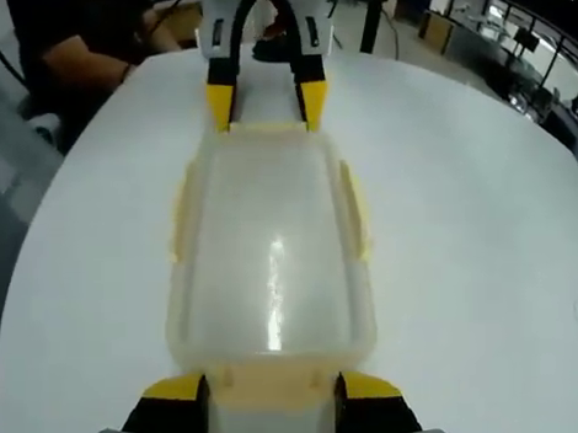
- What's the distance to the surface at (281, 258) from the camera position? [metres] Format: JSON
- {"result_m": 0.152}
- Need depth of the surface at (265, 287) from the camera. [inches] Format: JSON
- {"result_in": 5.6}
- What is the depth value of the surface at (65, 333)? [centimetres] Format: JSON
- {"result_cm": 10.8}
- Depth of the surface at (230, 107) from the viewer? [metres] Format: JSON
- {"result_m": 0.194}
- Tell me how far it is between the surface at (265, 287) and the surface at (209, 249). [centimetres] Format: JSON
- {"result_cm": 4.2}
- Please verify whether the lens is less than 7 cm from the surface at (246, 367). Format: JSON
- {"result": false}
